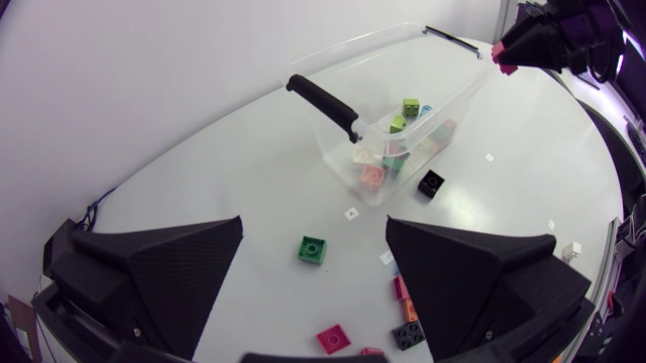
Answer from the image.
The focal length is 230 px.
Input: Let me know whether the surface at 317,152 is farther from the camera than 30 centimeters.
Output: yep
Input: which one closer to camera, the green brick at 312,249 or the surface at 121,108?
Output: The green brick at 312,249, by the look of it.
Input: Find the real distance, not the image one, between the container at 384,42 and the green brick at 312,249. No need to be exact.
Output: They're about 34 centimeters apart.
Input: If I'm looking through this camera, how far away is the container at 384,42? No need to be exact.
Output: Approximately 33 centimeters.
